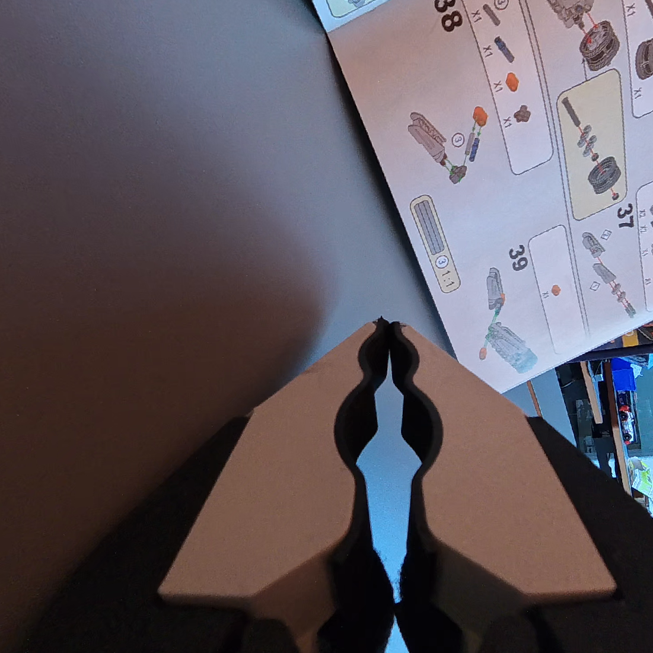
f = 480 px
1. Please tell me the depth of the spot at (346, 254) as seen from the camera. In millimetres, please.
About 168 millimetres.
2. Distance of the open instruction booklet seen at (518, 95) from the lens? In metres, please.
About 0.182 metres.
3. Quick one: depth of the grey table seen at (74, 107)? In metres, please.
About 0.095 metres.
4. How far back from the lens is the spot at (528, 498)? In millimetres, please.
About 72 millimetres.
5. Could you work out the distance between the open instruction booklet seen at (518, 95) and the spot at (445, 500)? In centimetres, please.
About 16.8 centimetres.
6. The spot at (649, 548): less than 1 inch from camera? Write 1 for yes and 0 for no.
0
